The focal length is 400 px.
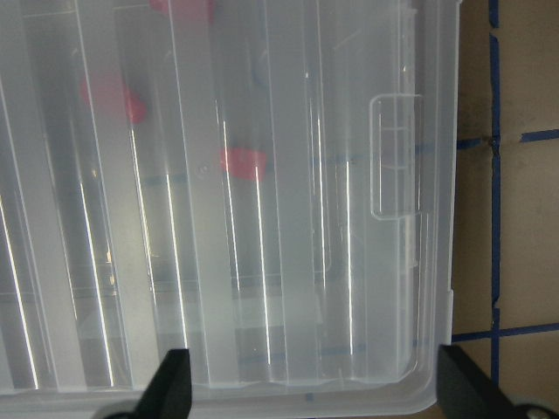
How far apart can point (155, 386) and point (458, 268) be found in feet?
1.416

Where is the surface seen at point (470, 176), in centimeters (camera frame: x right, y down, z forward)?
(20.8, -3.4, 45.2)

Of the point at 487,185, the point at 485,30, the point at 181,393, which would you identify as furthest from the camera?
the point at 487,185

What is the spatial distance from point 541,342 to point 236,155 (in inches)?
17.35

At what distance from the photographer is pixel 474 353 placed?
499 millimetres

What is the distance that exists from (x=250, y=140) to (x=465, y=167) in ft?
0.820

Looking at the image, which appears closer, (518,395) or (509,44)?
(509,44)

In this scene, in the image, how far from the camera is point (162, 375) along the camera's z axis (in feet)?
0.409

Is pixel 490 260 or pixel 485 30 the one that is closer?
pixel 485 30

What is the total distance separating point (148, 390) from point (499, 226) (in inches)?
17.79

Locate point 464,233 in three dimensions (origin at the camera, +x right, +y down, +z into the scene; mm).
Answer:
(207, 31, 466)

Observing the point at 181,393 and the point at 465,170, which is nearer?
the point at 181,393

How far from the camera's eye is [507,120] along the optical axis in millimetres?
440

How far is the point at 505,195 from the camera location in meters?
0.457

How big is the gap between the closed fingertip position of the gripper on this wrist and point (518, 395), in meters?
0.483

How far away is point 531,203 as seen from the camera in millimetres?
459

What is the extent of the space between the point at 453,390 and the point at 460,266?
1.231 feet

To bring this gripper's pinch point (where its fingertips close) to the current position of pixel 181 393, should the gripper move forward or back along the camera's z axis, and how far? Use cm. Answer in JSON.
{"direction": "back", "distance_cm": 2.7}

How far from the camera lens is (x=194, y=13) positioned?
335 mm

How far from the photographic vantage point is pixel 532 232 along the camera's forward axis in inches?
18.37

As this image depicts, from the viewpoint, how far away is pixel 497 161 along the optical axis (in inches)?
17.68

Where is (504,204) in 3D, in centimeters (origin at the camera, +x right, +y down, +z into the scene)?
(25.0, -0.2, 45.9)

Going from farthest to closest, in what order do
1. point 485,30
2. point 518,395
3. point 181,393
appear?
point 518,395 → point 485,30 → point 181,393

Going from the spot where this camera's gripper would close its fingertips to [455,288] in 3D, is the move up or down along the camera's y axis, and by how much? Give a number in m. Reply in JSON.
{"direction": "down", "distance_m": 0.037}

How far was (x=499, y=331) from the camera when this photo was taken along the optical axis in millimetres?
493

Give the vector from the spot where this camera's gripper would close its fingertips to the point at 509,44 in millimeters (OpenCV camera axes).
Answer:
(226, -232, 264)

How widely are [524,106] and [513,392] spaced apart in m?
0.355
